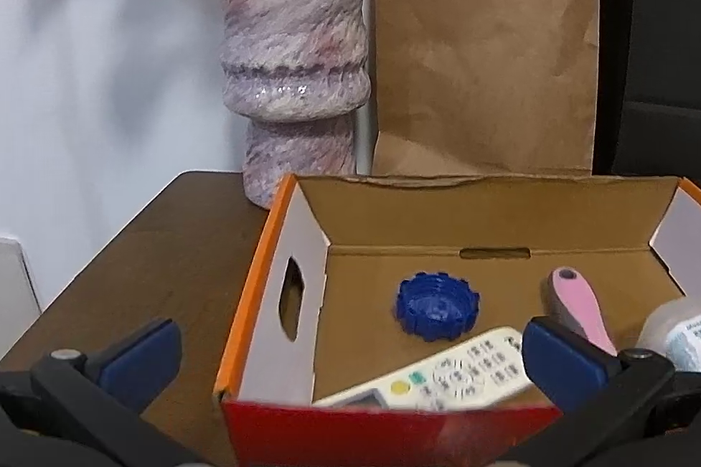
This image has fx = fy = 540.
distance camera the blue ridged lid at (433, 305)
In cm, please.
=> 33.9 cm
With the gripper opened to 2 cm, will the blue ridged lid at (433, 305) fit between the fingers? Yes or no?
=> no
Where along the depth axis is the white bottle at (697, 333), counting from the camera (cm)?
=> 25.7 cm
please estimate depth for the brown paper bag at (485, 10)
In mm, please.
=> 442 mm
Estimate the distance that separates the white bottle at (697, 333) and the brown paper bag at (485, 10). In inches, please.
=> 12.4 in
